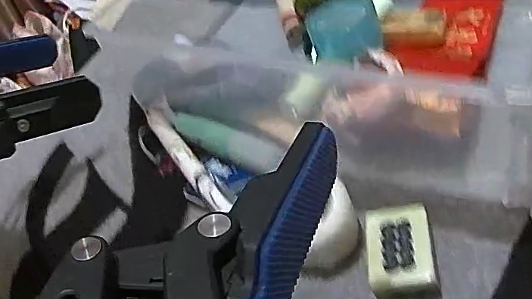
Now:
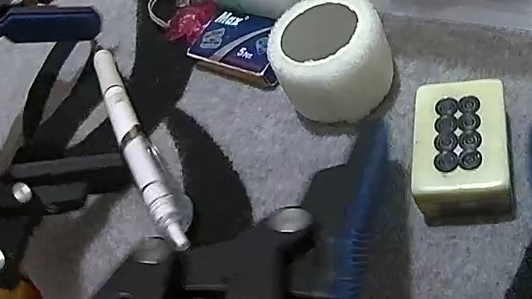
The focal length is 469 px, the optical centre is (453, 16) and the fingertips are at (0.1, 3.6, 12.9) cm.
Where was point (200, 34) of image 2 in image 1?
[193, 176]
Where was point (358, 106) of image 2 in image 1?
[333, 256]
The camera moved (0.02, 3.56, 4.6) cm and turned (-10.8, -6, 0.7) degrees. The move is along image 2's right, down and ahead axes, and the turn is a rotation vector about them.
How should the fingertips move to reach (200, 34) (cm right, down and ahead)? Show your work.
Same point in image 1: (193, 176)
Lens distortion: too large to triangulate
Depth by eye ≈ 18.0 cm
Right of the camera ≈ -10.9 cm
Down from the camera ≈ 0.8 cm
From the fingertips = (right, down, depth) − fingertips = (-10.9, 0.8, 18.0) − (0.1, 3.6, 12.9) = (-11.0, -2.8, 5.1) cm
Would closing now pinch that exact spot? no
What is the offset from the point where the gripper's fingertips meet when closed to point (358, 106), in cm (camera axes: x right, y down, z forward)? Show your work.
Same point in image 1: (333, 256)
Lens distortion: too large to triangulate
Depth by eye ≈ 14.1 cm
Right of the camera = (x − centre x) × depth ÷ focal length = (358 − 453) × 14.1 ÷ 469 = -2.9 cm
Down from the camera = (y − centre y) × depth ÷ focal length = (106 − 16) × 14.1 ÷ 469 = 2.7 cm
From the fingertips = (right, down, depth) − fingertips = (-2.9, 2.7, 14.1) − (0.1, 3.6, 12.9) = (-3.0, -0.9, 1.2) cm
Would closing now pinch that exact spot? maybe
